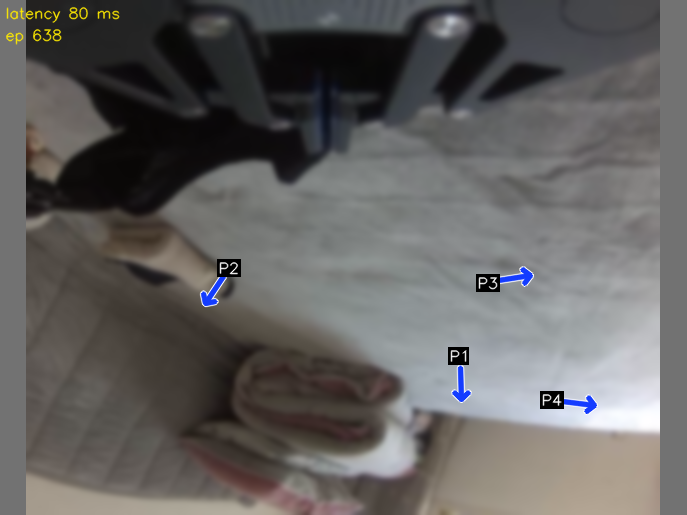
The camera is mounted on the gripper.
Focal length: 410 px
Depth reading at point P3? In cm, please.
42.2 cm.

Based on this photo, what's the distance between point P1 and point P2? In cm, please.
78.3 cm.

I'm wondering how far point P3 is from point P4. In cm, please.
71.0 cm.

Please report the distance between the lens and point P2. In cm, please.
94.0 cm.

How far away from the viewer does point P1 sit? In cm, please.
113.7 cm.

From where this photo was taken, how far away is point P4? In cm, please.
84.6 cm.

